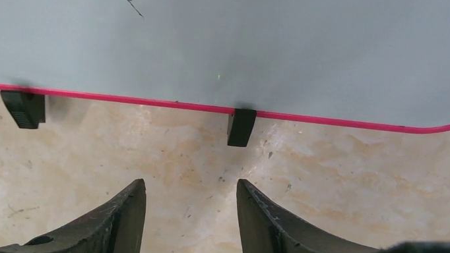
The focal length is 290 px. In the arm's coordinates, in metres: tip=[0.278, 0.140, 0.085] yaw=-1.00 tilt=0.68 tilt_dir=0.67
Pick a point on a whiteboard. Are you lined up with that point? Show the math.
Whiteboard: pixel (357, 53)
Where the gripper would land if lowered straight down: (201, 156)
Offset right in the picture: about 0.103 m
Offset up in the picture: about 0.074 m
Picture right, in the arm's axes = (cos(yaw), sin(yaw)) = (cos(-1.00), sin(-1.00)) = (0.540, -0.841)
Picture up, in the arm's axes = (-sin(yaw), cos(yaw)) = (0.841, 0.540)
Move = offset right * picture right + offset up * picture up = 0.103 * (0.540, -0.841) + 0.074 * (0.841, 0.540) = (0.118, -0.047) m
Goal = tip + move = (0.278, 0.140) + (0.118, -0.047) = (0.396, 0.093) m
Distance to move = sqrt(0.118^2 + (-0.047)^2) = 0.127 m
Lined up (within 0.02 m)? 0.127 >= 0.02, so no
